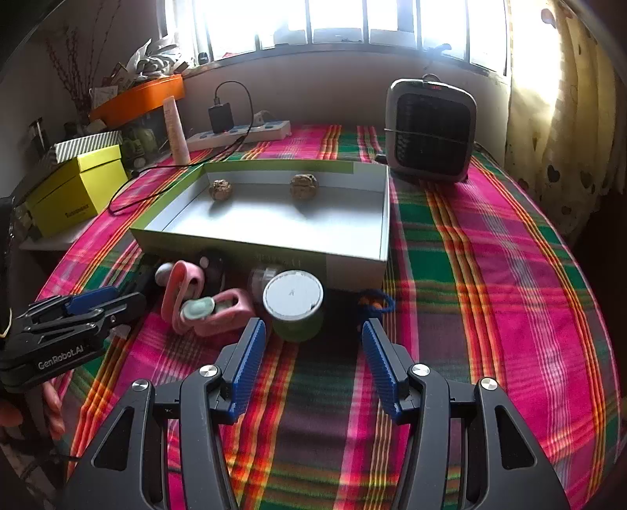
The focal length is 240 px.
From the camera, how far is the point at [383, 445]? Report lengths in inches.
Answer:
about 3.8 in
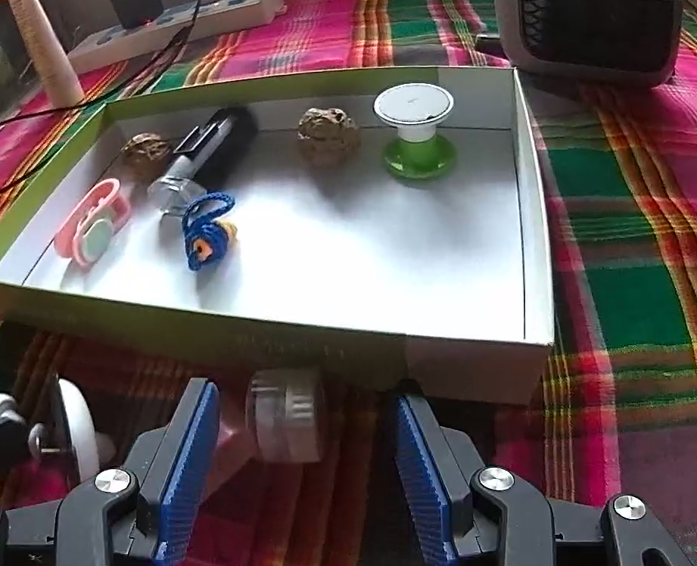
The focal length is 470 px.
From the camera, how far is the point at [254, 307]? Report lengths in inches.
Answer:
about 6.7 in
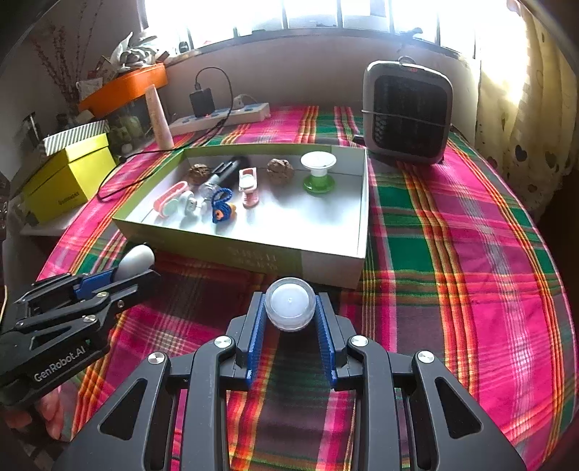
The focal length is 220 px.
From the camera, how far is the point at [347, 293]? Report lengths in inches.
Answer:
about 5.7 in
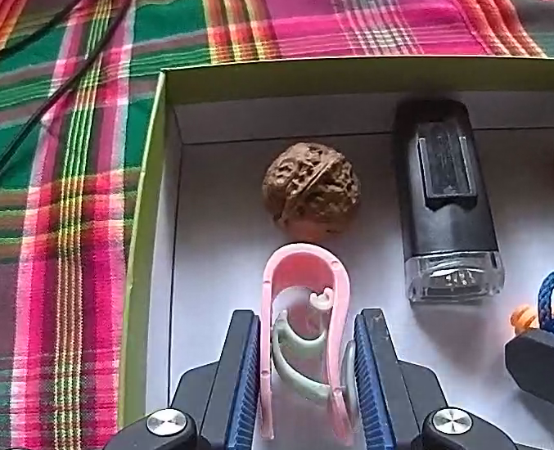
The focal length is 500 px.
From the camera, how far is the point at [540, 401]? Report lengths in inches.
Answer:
about 4.8 in
